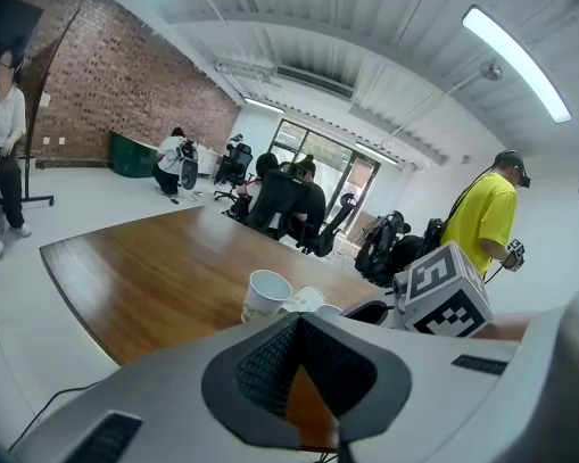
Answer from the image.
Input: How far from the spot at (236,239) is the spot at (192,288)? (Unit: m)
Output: 0.27
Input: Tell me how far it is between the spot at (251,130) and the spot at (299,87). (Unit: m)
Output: 2.63
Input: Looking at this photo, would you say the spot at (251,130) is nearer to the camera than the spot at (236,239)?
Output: no
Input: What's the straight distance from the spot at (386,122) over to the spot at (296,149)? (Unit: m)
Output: 2.56
